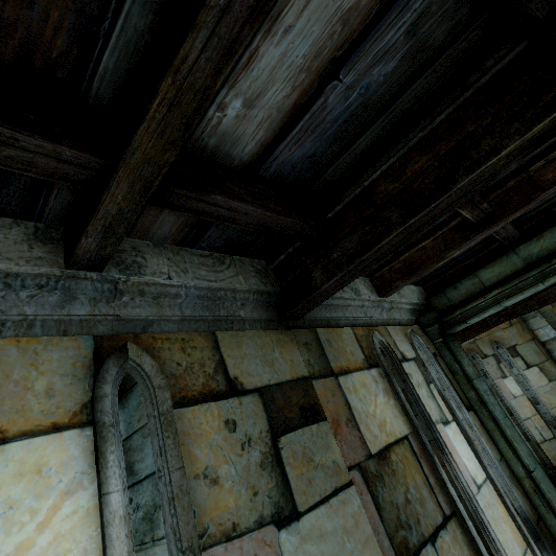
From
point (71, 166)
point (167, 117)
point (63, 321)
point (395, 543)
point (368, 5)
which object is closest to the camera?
point (167, 117)

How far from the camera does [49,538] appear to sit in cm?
125

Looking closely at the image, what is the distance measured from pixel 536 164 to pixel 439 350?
8.58 ft

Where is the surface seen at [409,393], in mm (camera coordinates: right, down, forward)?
(1348, 1188, 3609)

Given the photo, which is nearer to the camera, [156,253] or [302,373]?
[156,253]

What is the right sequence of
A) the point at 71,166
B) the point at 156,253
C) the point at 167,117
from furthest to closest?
1. the point at 156,253
2. the point at 71,166
3. the point at 167,117

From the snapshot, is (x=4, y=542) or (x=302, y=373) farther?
(x=302, y=373)

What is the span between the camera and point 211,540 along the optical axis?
162 centimetres

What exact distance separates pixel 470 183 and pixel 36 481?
2.56 meters

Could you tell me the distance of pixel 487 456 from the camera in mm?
3947

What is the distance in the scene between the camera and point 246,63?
1.40 metres

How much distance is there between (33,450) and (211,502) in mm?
860

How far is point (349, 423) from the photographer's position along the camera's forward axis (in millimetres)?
2729

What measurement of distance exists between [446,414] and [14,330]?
13.5ft

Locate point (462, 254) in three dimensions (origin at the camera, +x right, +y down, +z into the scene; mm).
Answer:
(2531, -339, 4743)

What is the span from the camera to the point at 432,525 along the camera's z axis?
2706 millimetres

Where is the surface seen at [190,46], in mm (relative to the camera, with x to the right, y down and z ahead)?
(-275, -726, 1000)

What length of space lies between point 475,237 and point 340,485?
8.62 feet

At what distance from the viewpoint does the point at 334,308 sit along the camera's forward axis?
347 cm

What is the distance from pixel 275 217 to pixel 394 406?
231cm

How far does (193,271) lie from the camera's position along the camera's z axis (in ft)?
7.45

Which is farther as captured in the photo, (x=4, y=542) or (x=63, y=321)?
(x=63, y=321)

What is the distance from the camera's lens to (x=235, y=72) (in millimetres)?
1415
